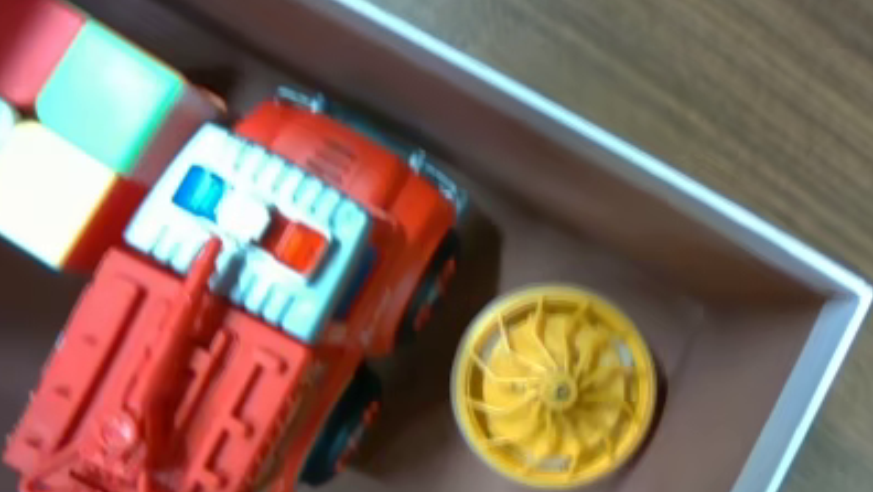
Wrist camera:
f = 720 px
[request] Taking x as the pixel column, increasing rightward, which object would argmin over x return: the yellow toy wheel or the toy truck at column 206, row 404?
[reply] the toy truck
[request] Suppose the yellow toy wheel gets packed so it sits right over the toy truck. In the photo, does the yellow toy wheel move left or right?
[reply] left
